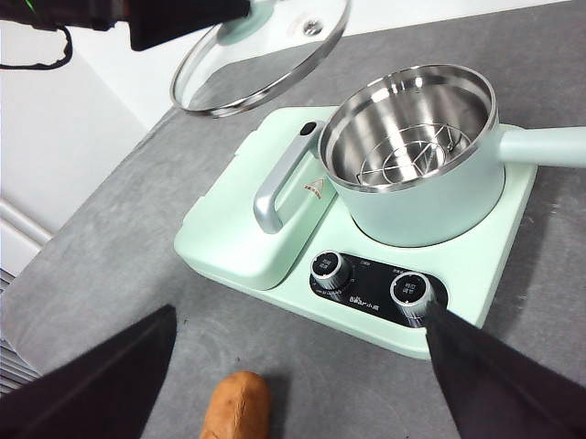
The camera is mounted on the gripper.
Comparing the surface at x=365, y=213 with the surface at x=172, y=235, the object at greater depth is the surface at x=172, y=235.
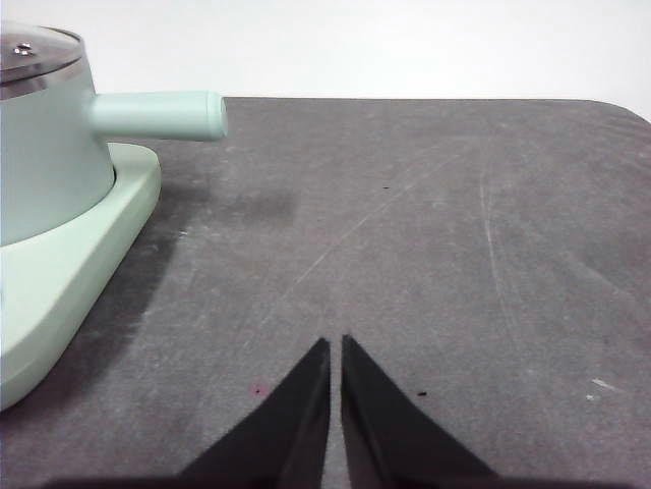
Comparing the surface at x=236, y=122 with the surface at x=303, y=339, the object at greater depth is the surface at x=236, y=122.
